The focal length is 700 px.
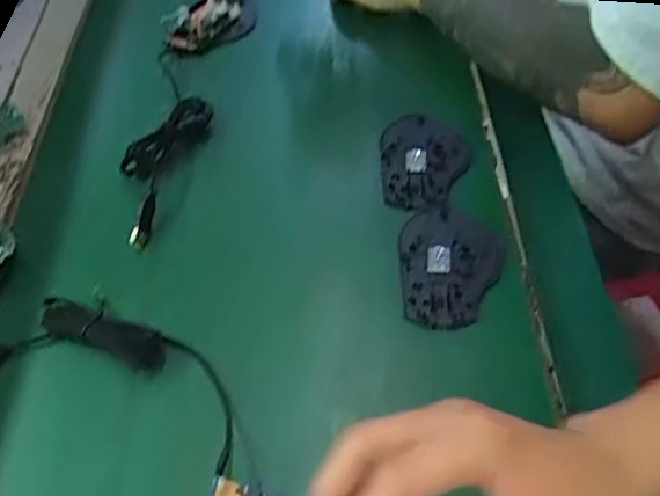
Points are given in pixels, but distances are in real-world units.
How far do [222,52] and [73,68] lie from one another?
0.541 feet

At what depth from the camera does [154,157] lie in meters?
0.622

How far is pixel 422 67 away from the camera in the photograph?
29.42 inches

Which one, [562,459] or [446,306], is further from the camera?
[446,306]

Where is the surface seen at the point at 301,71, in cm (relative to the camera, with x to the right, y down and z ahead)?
(-3.0, -18.9, 75.1)

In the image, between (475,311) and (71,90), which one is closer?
(475,311)

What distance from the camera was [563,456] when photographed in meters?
0.299

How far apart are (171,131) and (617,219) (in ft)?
1.588

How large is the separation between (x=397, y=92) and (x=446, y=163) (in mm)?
181

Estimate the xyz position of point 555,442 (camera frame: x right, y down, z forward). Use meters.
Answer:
(0.098, 0.084, 0.305)

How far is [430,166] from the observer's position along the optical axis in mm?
615

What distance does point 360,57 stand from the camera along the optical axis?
0.795 meters

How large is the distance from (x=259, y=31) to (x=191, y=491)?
0.547m

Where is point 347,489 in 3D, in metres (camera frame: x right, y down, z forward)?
(0.008, 0.105, 0.306)

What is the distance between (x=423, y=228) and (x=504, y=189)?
100 mm

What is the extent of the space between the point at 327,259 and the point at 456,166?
0.142m

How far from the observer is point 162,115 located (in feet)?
2.246

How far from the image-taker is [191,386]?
0.479 metres

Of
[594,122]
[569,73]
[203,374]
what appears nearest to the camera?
[203,374]

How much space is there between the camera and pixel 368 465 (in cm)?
30.3

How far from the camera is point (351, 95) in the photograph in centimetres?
73.2

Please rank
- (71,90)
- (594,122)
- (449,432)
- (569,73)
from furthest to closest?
(71,90) → (594,122) → (569,73) → (449,432)

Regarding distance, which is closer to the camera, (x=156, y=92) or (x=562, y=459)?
(x=562, y=459)
